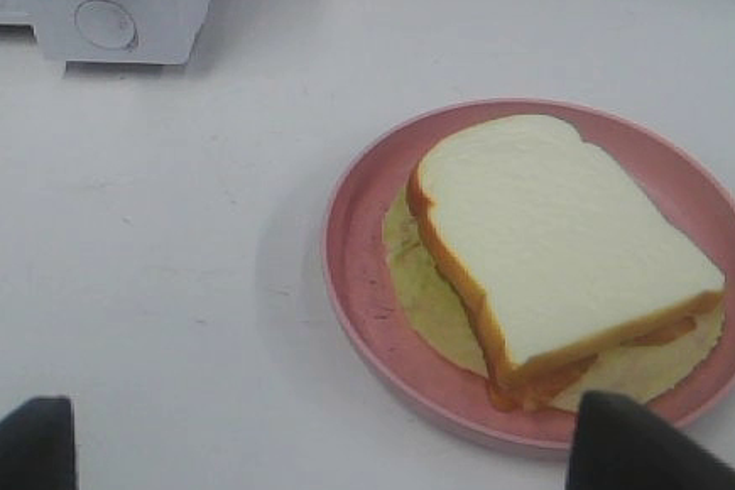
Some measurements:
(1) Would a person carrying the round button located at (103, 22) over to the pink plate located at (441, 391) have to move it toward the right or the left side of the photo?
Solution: Right.
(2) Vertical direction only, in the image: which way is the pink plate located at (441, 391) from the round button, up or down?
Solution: Down.
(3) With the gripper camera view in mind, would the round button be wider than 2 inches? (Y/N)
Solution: N.
